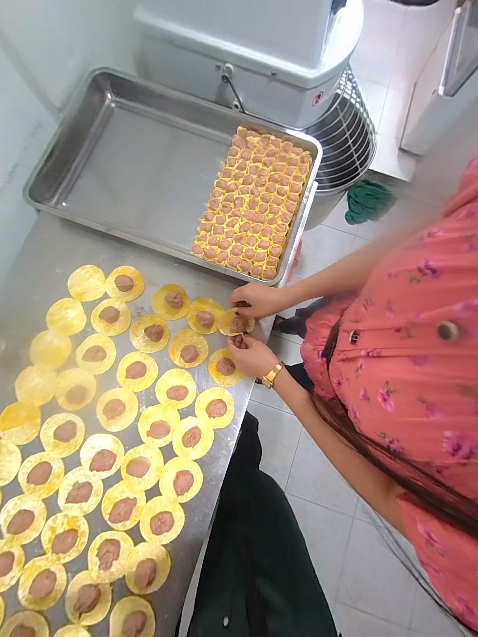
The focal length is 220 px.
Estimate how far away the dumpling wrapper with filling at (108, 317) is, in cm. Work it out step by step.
Opposite edges: (90, 317), (131, 317)
True size ≈ 8.9 cm
Size in the image = 131 - 90 = 41 px
Depth = focal length × true size / size in the image = 220 × 8.9 / 41 = 47.8 cm
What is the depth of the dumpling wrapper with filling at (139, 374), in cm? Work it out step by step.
Opposite edges: (116, 372), (158, 372)
True size ≈ 8.7 cm
Size in the image = 158 - 116 = 42 px
Depth = focal length × true size / size in the image = 220 × 8.7 / 42 = 45.6 cm
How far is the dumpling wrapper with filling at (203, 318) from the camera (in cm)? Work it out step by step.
Opposite edges: (210, 298), (198, 333)
True size ≈ 8.2 cm
Size in the image = √((210 - 198)² + (333 - 298)²) = 37 px
Depth = focal length × true size / size in the image = 220 × 8.2 / 37 = 48.8 cm
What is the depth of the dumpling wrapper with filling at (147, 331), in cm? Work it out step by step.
Opposite edges: (129, 334), (169, 334)
True size ≈ 8.7 cm
Size in the image = 169 - 129 = 40 px
Depth = focal length × true size / size in the image = 220 × 8.7 / 40 = 47.8 cm
